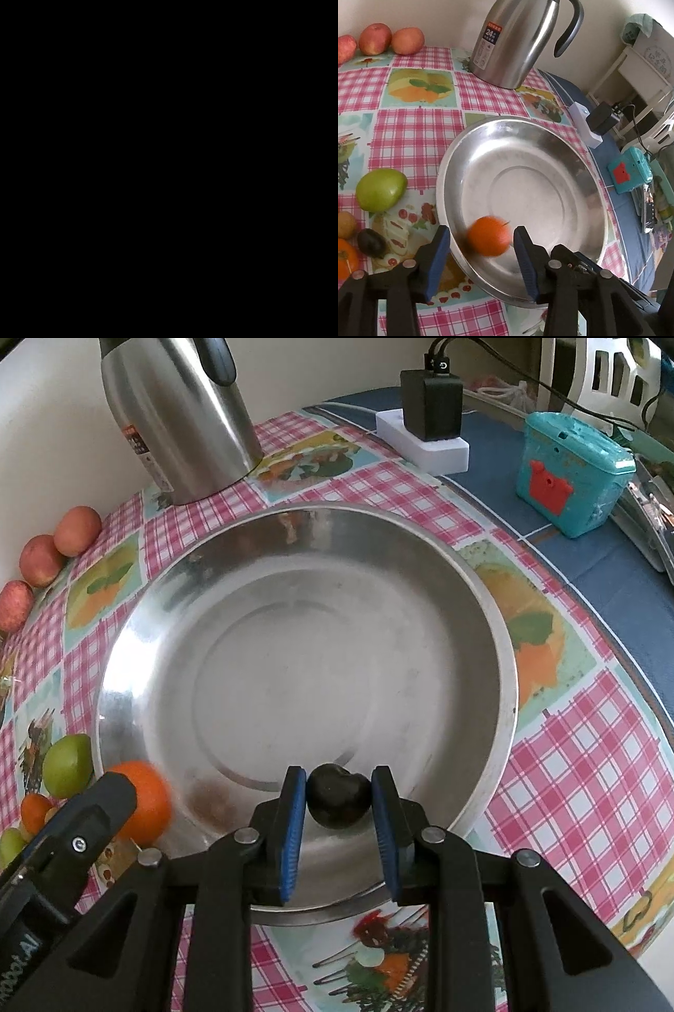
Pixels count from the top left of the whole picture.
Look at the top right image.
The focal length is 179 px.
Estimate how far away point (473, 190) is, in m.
0.198
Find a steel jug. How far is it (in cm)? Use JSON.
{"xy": [517, 34], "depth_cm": 21.9}
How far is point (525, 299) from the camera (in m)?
0.131
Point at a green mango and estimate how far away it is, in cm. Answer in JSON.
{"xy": [380, 189], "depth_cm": 13.6}
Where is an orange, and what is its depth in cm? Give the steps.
Pixel: (488, 236)
Opposite edges: (489, 215), (489, 257)
Span in pixels = 257 - 215 = 42 px
Physical span ≈ 3.7 cm
Distance = focal length · physical span / span in pixels = 179 · 3.7 / 42 = 15.8 cm
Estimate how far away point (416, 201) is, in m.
0.174
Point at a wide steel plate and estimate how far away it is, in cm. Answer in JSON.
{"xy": [534, 182], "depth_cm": 23.5}
